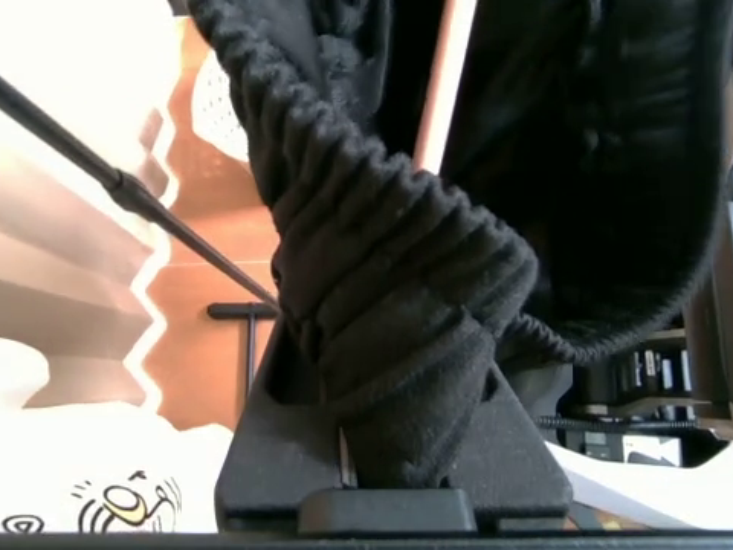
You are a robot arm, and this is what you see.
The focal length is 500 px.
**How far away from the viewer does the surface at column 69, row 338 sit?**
~95.5 cm

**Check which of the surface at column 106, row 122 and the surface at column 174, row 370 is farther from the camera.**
the surface at column 174, row 370

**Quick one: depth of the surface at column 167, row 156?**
~122.5 cm

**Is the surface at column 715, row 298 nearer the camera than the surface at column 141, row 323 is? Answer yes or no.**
yes

